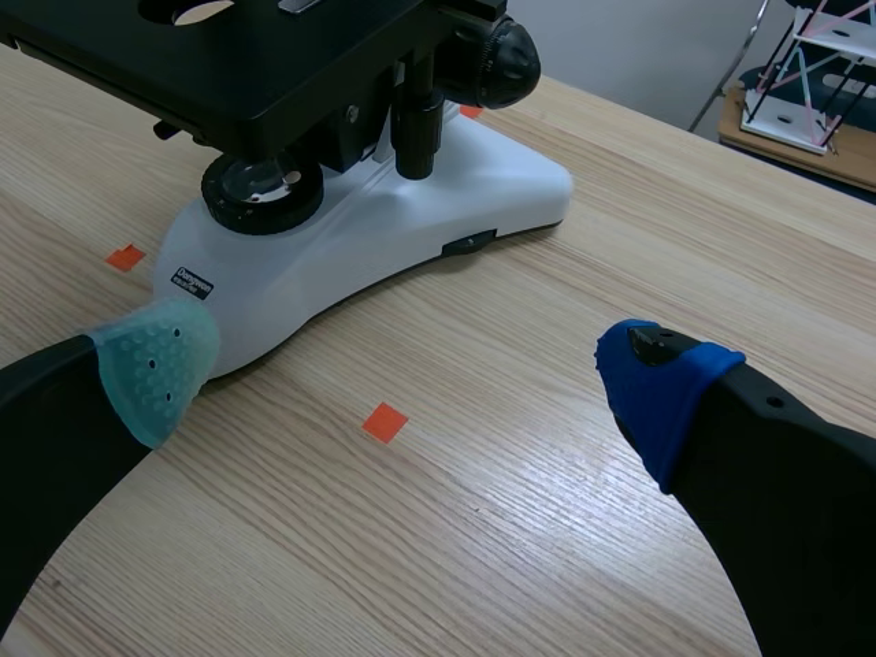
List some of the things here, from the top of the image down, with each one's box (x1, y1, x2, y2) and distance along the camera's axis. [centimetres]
orange tape square: [105, 244, 145, 272], 35.7 cm
orange tape square: [363, 404, 408, 443], 30.7 cm

